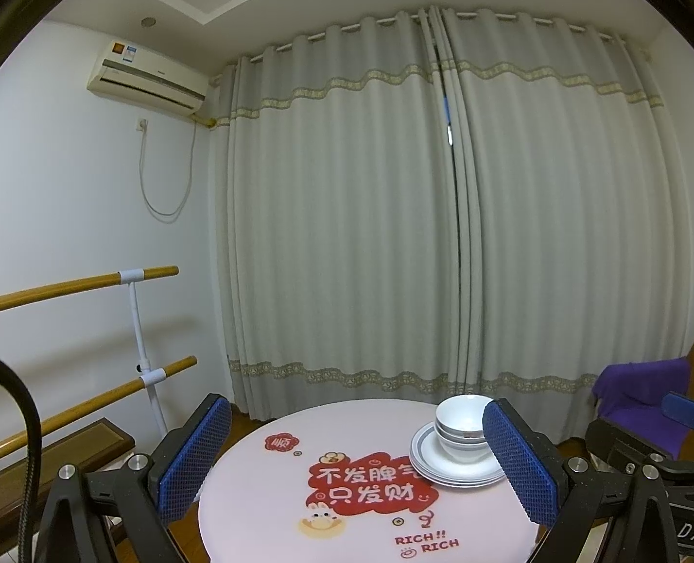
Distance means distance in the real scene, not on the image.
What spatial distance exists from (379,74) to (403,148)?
1.537ft

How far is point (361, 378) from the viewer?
1.61 metres

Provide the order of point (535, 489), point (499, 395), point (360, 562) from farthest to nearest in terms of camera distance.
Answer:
point (499, 395)
point (360, 562)
point (535, 489)

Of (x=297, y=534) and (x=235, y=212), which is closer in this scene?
(x=297, y=534)

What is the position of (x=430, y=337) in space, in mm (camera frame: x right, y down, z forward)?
(395, 260, 1420)

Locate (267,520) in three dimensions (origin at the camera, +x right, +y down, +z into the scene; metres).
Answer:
(-0.130, 0.379, 0.377)

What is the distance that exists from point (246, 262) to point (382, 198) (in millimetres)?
888

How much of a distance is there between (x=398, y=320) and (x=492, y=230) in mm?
624

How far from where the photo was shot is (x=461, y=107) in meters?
1.20

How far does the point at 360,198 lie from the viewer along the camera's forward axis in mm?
1492

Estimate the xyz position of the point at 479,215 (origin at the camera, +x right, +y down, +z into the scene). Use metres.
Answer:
(0.571, -0.292, 1.244)

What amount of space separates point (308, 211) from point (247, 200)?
413 millimetres

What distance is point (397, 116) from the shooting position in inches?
53.42

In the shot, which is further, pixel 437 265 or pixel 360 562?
pixel 437 265

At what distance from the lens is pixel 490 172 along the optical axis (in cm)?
122.0

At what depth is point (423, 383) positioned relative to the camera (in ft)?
4.77

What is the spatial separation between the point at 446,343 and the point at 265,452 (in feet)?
3.51

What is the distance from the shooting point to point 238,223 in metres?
1.72

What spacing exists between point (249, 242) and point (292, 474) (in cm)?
148.4

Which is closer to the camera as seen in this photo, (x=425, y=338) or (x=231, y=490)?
(x=231, y=490)

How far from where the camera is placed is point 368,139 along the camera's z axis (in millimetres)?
1438

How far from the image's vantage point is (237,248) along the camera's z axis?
174.4 centimetres

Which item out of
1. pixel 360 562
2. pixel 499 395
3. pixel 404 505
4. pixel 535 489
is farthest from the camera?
pixel 499 395
